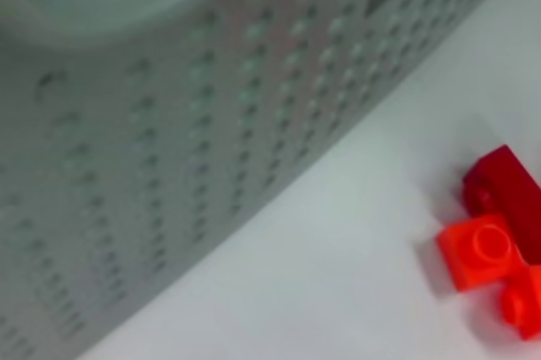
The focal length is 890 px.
Operator: Planning a pinch grasp: is the red block at <481, 255> narrower than the 0.03 m finger gap?
Robot: yes
Operator: distance from camera to the red block at <481, 255>? No need to be exact.
Robot: 0.22 m
